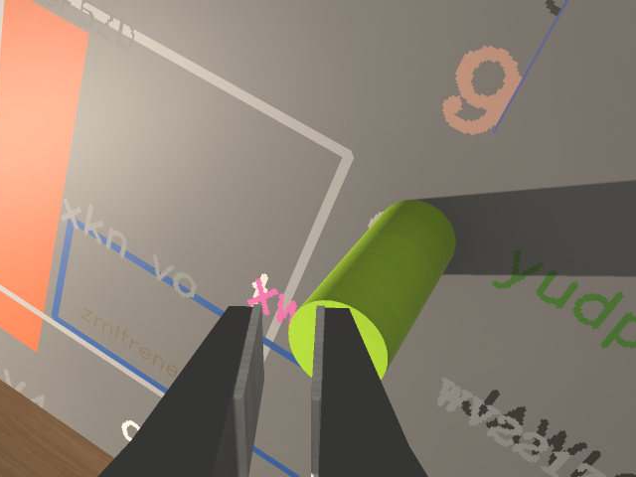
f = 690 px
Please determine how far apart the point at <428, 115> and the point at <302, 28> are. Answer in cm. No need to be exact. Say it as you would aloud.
five centimetres
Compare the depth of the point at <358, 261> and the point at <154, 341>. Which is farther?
the point at <154, 341>
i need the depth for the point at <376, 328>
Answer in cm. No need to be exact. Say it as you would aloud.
eighteen centimetres
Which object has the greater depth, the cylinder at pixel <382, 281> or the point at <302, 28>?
the point at <302, 28>
